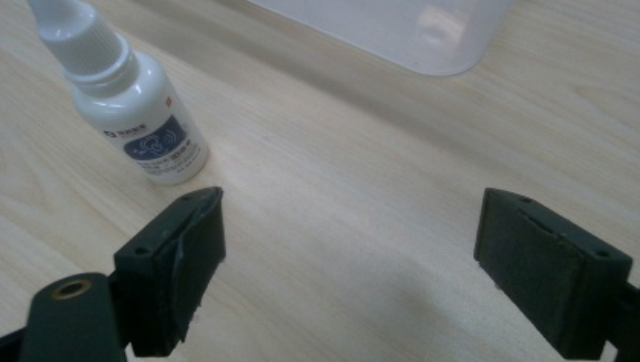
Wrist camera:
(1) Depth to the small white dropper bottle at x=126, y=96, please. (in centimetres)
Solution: Around 10.3cm.
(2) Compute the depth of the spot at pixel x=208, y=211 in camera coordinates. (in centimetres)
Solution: I'd say 8.3cm.
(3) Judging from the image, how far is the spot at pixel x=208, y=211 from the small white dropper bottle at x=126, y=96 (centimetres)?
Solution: Roughly 5.1cm in a straight line.
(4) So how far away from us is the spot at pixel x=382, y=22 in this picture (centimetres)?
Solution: 18.8cm, roughly.
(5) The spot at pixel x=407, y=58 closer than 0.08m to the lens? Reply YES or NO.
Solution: NO
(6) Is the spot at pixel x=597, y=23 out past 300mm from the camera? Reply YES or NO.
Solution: NO
